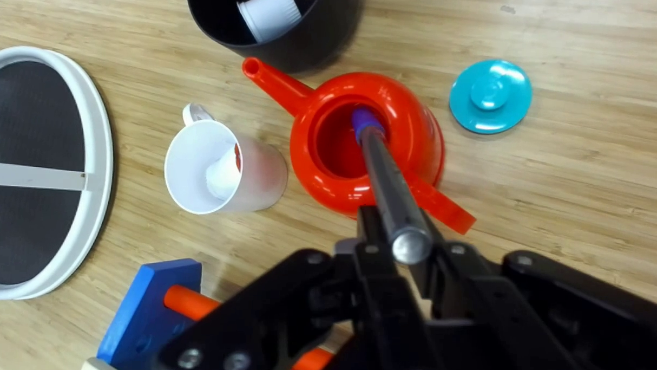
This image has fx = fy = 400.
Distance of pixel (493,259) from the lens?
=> About 30.0cm.
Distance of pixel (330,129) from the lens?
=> About 27.8cm.
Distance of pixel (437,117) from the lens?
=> About 32.4cm.
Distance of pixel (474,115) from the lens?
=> About 30.2cm.
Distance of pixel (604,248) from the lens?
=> About 27.6cm.
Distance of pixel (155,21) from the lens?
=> About 43.8cm.
